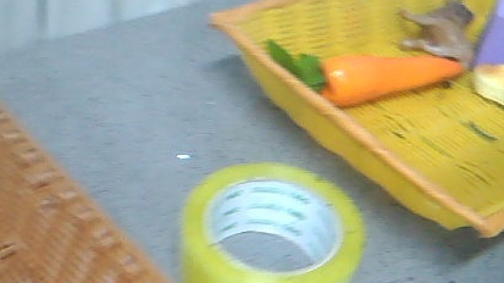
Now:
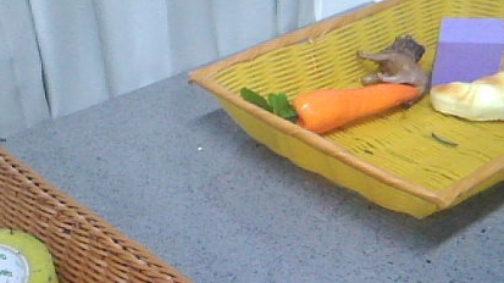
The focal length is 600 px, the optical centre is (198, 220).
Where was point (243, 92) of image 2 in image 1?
[268, 45]
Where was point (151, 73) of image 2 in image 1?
out of view
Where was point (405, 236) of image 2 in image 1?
[429, 246]
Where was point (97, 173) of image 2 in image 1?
[90, 118]
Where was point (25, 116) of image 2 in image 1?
[13, 35]
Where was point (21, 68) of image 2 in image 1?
out of view
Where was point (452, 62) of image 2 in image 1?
out of view
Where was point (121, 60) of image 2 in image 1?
out of view
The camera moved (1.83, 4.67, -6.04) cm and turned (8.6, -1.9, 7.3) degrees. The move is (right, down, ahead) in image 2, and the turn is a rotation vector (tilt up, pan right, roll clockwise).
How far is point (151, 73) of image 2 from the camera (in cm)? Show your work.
In image 1: out of view, so can't triangulate
Depth by eye ≈ 72.3 cm
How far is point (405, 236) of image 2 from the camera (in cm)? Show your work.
In image 1: (429, 246)
Lens distortion: small
Without the rotation = (429, 246) rotated by (-8.6, 1.9, -7.3) degrees = (463, 306)
Parallax in y = 306 - 236 = 70 px
Pixels from centre = 306 - 220 = 86 px
Depth = (focal length · move down - pixels from centre · move ahead) / parallax = (600 · 4.67 - 86 · (-6.04)) / 70 = (2802 - (-519.44)) / 70 = 3321.44 / 70 = 47.4 cm
